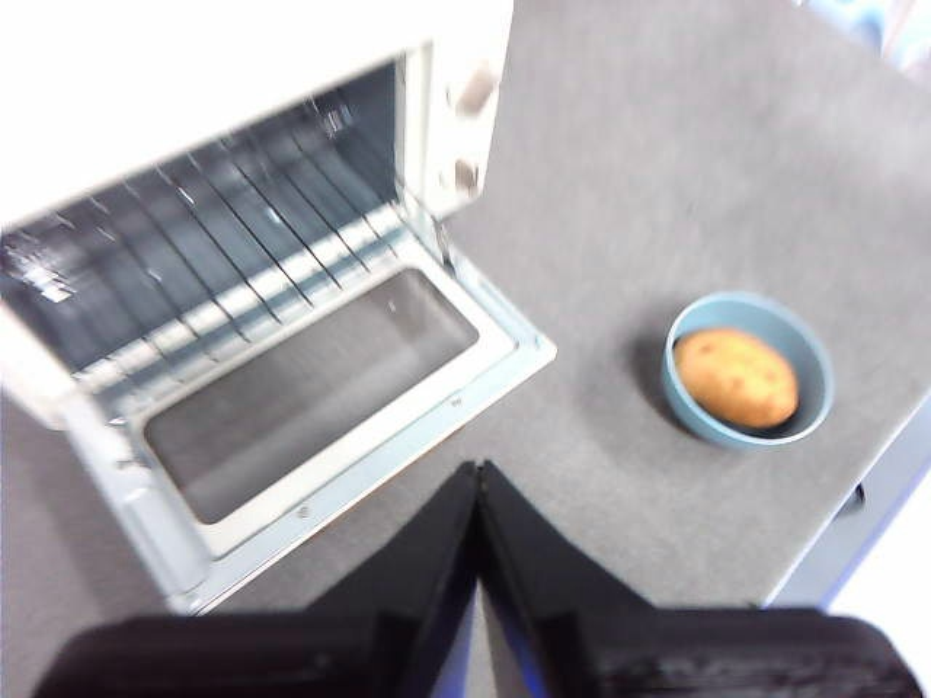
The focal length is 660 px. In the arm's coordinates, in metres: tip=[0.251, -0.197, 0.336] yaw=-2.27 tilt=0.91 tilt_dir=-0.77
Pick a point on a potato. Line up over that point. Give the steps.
Potato: pixel (738, 375)
Where the gripper would land: (430, 681)
Offset right in the picture ≈ 0.213 m
Offset up in the picture ≈ 0.193 m
Picture right, in the arm's axes = (cos(yaw), sin(yaw)) = (cos(-2.27), sin(-2.27)) = (-0.644, -0.765)
Picture up, in the arm's axes = (-sin(yaw), cos(yaw)) = (0.765, -0.644)
Move = offset right · picture right + offset up · picture up = 0.213 · (-0.644, -0.765) + 0.193 · (0.765, -0.644) = (0.010, -0.287) m
New position = tip + move = (0.251, -0.197) + (0.010, -0.287) = (0.261, -0.484) m
Length of the move = √(0.010² + (-0.287)²) = 0.287 m
Lined up to begin with (within 0.02 m)? 0.287 ≥ 0.02, so no
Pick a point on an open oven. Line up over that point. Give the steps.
Open oven: pixel (249, 262)
Where the gripper would land: (430, 681)
Offset right in the picture ≈ -0.147 m
Offset up in the picture ≈ 0.275 m
Picture right, in the arm's axes = (cos(yaw), sin(yaw)) = (cos(-2.27), sin(-2.27)) = (-0.644, -0.765)
Picture up, in the arm's axes = (-sin(yaw), cos(yaw)) = (0.765, -0.644)
Move = offset right · picture right + offset up · picture up = -0.147 · (-0.644, -0.765) + 0.275 · (0.765, -0.644) = (0.305, -0.065) m
New position = tip + move = (0.251, -0.197) + (0.305, -0.065) = (0.556, -0.262) m
Length of the move = √(0.305² + (-0.065)²) = 0.312 m
Lined up to begin with (within 0.02 m)? 0.312 ≥ 0.02, so no
